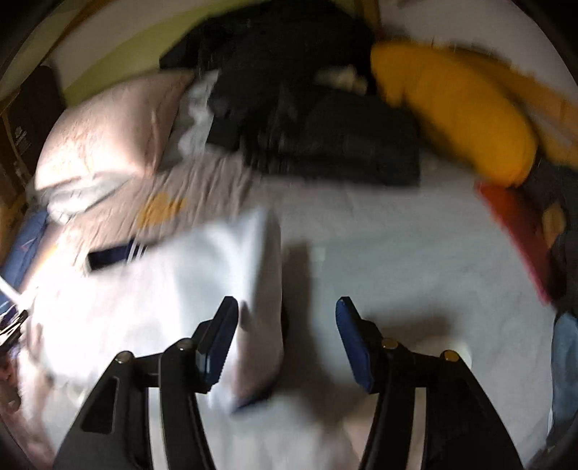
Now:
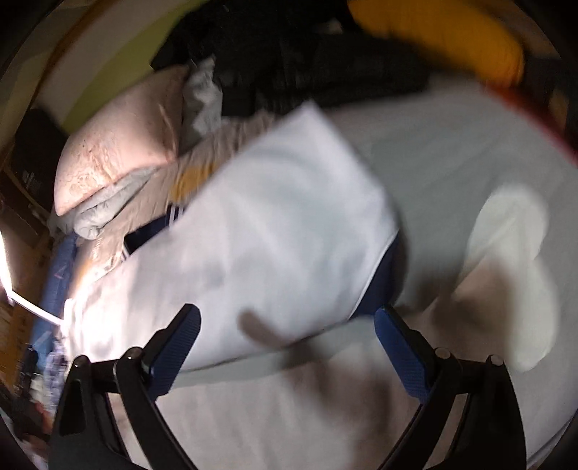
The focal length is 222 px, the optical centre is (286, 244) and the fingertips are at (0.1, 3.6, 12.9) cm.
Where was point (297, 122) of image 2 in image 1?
[244, 223]
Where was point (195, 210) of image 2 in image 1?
[145, 267]
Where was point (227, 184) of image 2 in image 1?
[170, 259]
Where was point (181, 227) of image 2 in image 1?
[133, 274]
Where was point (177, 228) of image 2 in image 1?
[129, 275]
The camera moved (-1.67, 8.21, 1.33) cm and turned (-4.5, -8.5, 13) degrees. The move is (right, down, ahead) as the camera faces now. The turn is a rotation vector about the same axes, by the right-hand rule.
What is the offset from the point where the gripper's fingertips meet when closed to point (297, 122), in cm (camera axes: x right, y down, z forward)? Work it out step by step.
Match in image 1: (244, 223)
Lens distortion: too large to triangulate
Depth by eye ≈ 16.9 cm
Right of the camera ≈ 0.9 cm
Down from the camera ≈ -10.4 cm
From the fingertips = (right, down, depth) - fingertips = (0.9, -10.4, 16.9) - (0.1, 3.6, 12.9) = (0.8, -14.0, 4.0) cm
Between the fingers? no
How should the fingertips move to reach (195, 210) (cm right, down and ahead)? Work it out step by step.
Match in image 1: (145, 267)
Lens distortion: too large to triangulate
Depth by eye ≈ 22.4 cm
Right of the camera ≈ -9.8 cm
Down from the camera ≈ -3.7 cm
From the fingertips = (right, down, depth) - fingertips = (-9.8, -3.7, 22.4) - (0.1, 3.6, 12.9) = (-9.9, -7.3, 9.5) cm
Between the fingers? no
